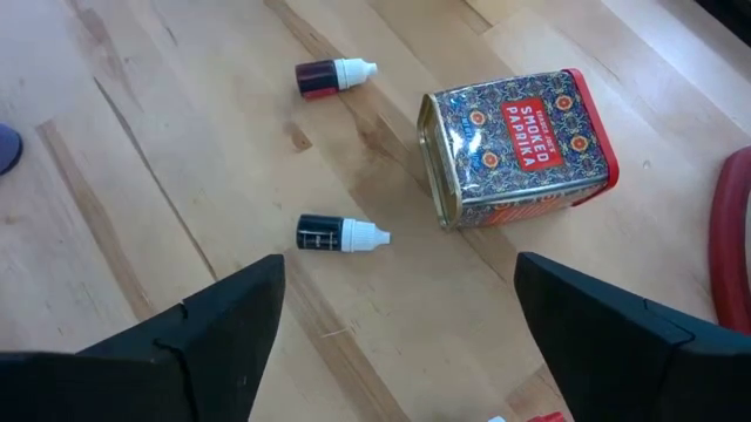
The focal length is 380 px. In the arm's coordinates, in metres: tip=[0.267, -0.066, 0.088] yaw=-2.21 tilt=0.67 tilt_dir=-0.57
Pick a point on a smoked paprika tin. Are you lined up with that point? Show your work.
Smoked paprika tin: pixel (520, 157)
Going straight down, the gripper lands at: (401, 302)
Error right in the image ≈ 0.057 m
Error up in the image ≈ 0.065 m
Image right, in the arm's axes = (cos(yaw), sin(yaw)) = (cos(-2.21), sin(-2.21)) = (-0.597, -0.803)
Image up, in the arm's axes = (-sin(yaw), cos(yaw)) = (0.803, -0.597)
Move = error right · image right + error up · image up = 0.057 · (-0.597, -0.803) + 0.065 · (0.803, -0.597) = (0.018, -0.085) m
Target = tip + move = (0.267, -0.066) + (0.018, -0.085) = (0.285, -0.151) m
Distance to move = √(0.018² + (-0.085)²) = 0.087 m
Lined up (within 0.02 m)? 0.087 ≥ 0.02, so no
